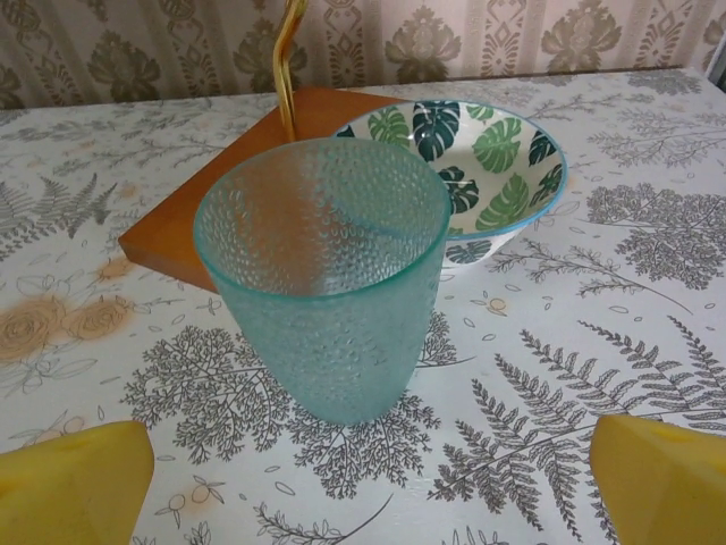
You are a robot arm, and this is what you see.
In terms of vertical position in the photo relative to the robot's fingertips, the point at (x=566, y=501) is further down.
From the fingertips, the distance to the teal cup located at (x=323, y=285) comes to 10.6 centimetres.
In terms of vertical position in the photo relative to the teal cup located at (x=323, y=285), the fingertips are further down.
